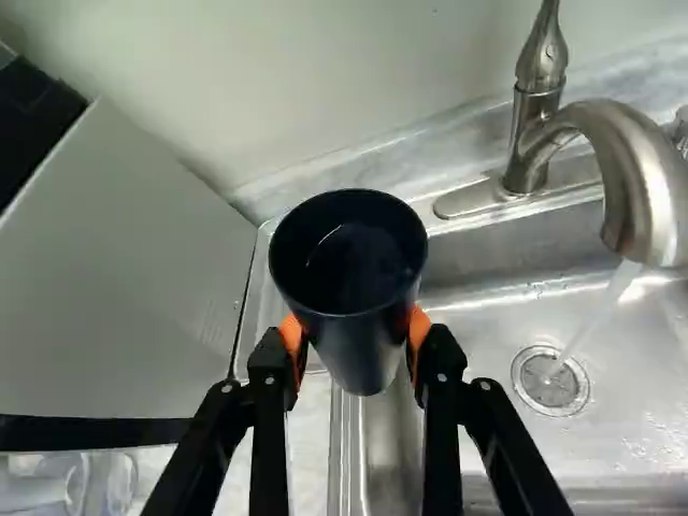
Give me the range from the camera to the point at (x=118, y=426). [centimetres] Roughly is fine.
26cm.

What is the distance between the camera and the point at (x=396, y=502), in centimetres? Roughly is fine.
34cm.

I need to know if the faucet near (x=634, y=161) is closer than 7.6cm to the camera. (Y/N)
N.

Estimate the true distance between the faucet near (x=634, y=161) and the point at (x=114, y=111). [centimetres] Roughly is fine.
52cm.

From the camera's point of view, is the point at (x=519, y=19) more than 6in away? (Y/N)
Y.

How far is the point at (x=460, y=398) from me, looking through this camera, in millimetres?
120mm.

